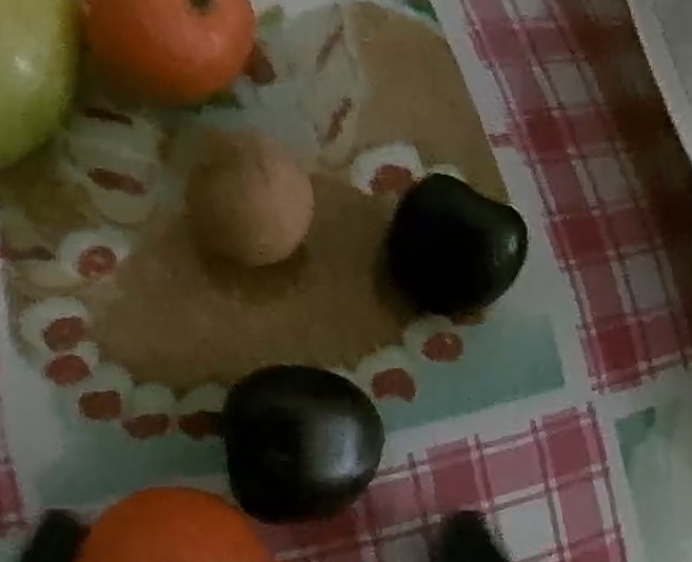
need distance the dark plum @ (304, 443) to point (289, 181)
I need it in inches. Roughly 1.9 inches.
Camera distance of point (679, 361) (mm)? Roughly 138 millimetres.
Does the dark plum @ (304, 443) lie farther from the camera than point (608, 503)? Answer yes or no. No.
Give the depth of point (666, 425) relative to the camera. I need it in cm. Roughly 13.3 centimetres.
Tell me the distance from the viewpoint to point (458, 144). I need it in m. Roughly 0.146 metres.
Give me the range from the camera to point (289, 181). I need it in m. Roughly 0.117 metres.
